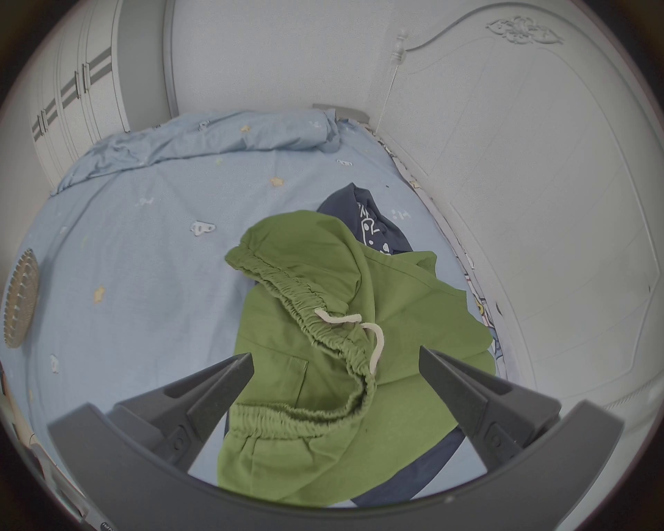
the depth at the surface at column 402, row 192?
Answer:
Approx. 45.3 cm.
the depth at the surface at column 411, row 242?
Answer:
Approx. 34.8 cm.
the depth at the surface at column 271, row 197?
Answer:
Approx. 34.8 cm.
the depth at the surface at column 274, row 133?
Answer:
Approx. 46.1 cm.
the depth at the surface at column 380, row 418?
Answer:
Approx. 14.4 cm.
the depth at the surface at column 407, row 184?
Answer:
Approx. 48.9 cm.
